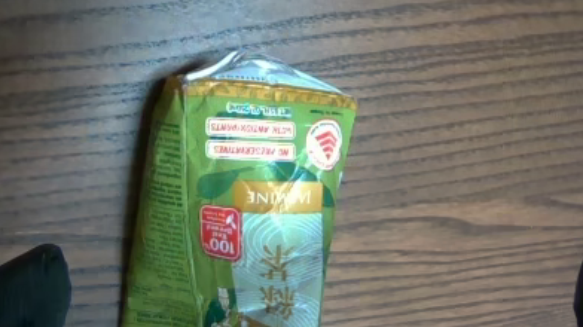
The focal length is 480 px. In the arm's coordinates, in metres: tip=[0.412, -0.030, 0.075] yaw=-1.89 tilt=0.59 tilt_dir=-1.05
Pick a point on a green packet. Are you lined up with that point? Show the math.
Green packet: at (250, 133)
Going straight down, the gripper lands at: (252, 223)
Gap right in the picture ≈ -0.001 m
Gap up in the picture ≈ 0.024 m
Picture right, in the arm's axes = (cos(yaw), sin(yaw)) = (cos(-1.89), sin(-1.89)) = (-0.314, -0.949)
Picture up, in the arm's axes = (-sin(yaw), cos(yaw)) = (0.949, -0.314)
Move = gap right × picture right + gap up × picture up = -0.001 × (-0.314, -0.949) + 0.024 × (0.949, -0.314) = (0.023, -0.007) m
Target = tip + move = (0.412, -0.030) + (0.023, -0.007) = (0.435, -0.037) m
Distance to move = √(0.023² + (-0.007)²) = 0.024 m
Lined up (within 0.02 m)? 0.024 ≥ 0.02, so no
